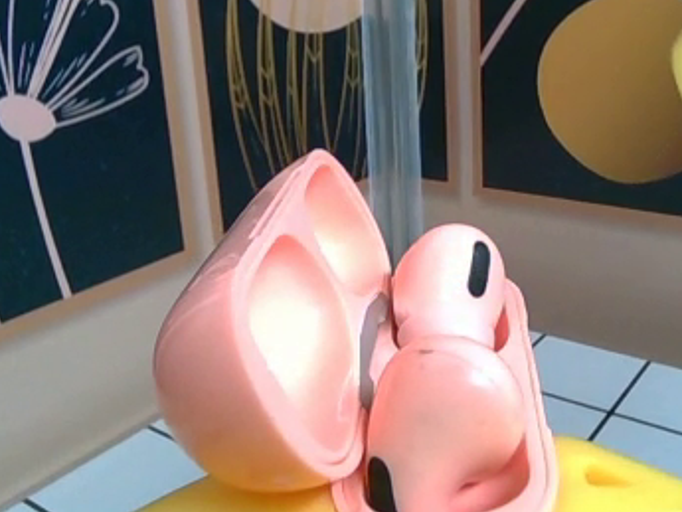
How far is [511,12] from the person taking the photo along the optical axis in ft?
2.373

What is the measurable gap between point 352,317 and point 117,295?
570mm

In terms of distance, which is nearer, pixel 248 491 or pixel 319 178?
pixel 248 491

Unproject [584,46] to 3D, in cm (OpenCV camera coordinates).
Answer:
(22.3, -19.3, 68.8)

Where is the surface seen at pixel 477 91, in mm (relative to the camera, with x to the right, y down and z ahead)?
(139, -167, 776)

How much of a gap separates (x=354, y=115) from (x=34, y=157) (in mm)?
349

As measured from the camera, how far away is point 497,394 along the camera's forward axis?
71 mm

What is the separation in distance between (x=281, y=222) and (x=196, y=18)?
595 millimetres

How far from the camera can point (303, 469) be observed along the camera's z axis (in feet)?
0.223

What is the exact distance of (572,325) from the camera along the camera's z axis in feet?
2.571

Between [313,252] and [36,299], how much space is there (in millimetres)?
537

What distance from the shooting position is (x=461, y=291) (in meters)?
0.097

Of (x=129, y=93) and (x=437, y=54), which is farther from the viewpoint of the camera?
(x=437, y=54)

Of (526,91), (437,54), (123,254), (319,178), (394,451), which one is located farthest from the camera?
(437,54)

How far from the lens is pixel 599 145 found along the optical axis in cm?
71.0

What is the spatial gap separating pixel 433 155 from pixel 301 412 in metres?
0.779

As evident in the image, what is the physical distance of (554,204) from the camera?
759 mm

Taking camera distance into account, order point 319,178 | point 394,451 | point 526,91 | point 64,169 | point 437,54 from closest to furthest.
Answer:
1. point 394,451
2. point 319,178
3. point 64,169
4. point 526,91
5. point 437,54

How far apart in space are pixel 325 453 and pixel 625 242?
706 mm

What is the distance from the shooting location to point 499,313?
0.100m

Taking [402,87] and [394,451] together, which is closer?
[394,451]

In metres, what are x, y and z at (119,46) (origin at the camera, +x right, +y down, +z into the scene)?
(-0.163, -0.156, 0.592)

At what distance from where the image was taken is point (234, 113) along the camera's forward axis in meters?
0.689
